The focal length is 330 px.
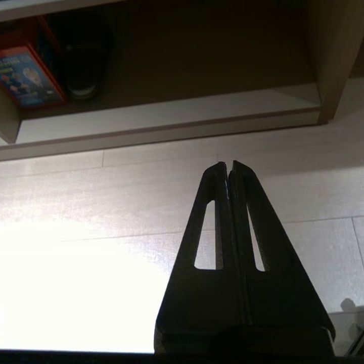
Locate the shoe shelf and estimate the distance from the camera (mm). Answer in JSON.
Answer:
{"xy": [158, 114], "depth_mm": 834}

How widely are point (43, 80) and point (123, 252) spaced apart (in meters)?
0.467

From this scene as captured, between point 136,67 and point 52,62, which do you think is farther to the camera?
point 136,67

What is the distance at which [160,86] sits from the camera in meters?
0.872

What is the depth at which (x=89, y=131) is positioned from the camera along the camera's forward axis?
0.854m

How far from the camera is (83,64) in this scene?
0.875m

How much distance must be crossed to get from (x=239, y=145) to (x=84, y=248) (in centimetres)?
45.9

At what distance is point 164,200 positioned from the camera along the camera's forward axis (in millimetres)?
812

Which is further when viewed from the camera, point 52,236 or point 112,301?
point 52,236

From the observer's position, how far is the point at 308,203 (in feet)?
2.427

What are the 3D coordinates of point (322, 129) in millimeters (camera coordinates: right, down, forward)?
(354, -133, 809)

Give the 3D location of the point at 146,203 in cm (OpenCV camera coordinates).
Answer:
(-8.5, 5.1, 81.9)

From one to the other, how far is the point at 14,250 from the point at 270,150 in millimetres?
684

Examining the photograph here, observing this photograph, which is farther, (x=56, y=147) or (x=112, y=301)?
(x=56, y=147)

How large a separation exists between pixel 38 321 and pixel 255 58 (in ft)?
2.684

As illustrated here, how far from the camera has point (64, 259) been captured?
796 millimetres

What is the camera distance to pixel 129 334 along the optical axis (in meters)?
0.692

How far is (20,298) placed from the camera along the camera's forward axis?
0.776 metres
